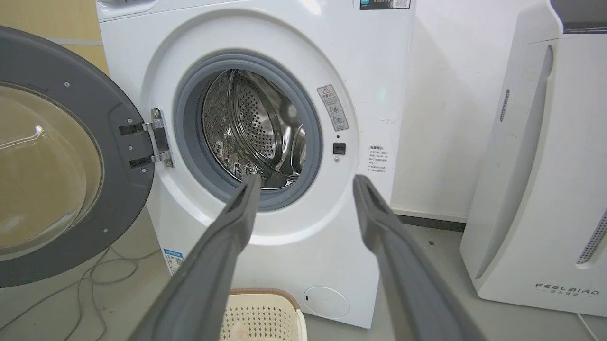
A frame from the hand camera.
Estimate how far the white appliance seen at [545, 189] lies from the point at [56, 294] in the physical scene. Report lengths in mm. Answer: approx. 1364 mm
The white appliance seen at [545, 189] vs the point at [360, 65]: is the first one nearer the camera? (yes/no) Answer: no
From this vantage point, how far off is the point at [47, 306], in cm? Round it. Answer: approx. 66 cm
